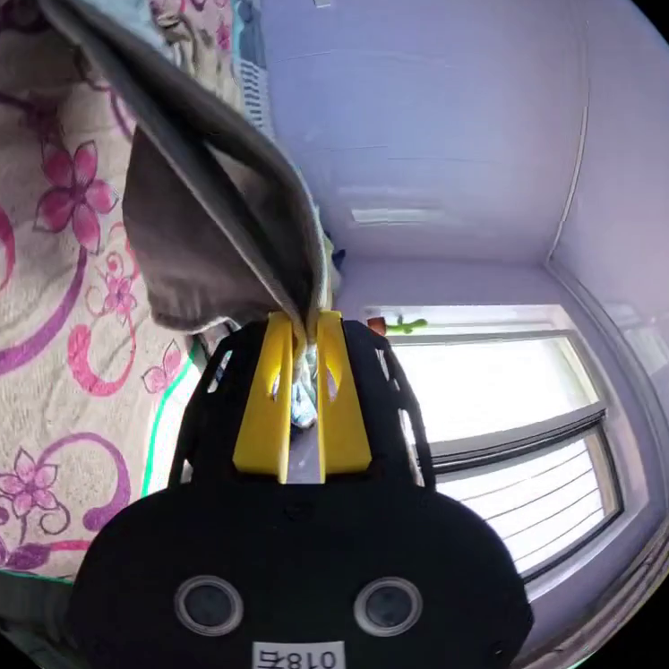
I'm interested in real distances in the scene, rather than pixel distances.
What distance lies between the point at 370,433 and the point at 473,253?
214.5cm

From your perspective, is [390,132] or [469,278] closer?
[390,132]

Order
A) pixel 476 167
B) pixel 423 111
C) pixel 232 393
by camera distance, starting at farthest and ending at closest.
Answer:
pixel 476 167 > pixel 423 111 > pixel 232 393

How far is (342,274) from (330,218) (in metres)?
0.377

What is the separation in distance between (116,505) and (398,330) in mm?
1446

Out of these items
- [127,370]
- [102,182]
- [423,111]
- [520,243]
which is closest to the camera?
[102,182]

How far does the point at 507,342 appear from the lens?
4.739 feet

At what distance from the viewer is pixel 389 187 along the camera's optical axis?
140.8 cm

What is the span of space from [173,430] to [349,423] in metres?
0.450

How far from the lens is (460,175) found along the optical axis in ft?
4.380

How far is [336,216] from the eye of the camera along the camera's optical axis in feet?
5.052

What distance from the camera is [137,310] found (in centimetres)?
29.4

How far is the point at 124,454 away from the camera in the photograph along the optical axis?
0.241 metres

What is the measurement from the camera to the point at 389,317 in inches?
59.44

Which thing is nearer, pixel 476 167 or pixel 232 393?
pixel 232 393

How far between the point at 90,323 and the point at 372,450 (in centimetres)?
32.3

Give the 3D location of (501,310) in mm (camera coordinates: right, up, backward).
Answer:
(1187, 148, -1592)

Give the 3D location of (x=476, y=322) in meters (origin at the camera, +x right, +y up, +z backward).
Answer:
(1.003, 0.066, -1.649)

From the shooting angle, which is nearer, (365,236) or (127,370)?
(127,370)

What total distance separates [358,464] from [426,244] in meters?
1.929

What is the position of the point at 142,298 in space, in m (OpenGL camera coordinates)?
(-0.282, 0.049, -0.304)

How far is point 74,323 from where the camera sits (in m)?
0.179

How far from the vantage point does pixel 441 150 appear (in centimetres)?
122.2
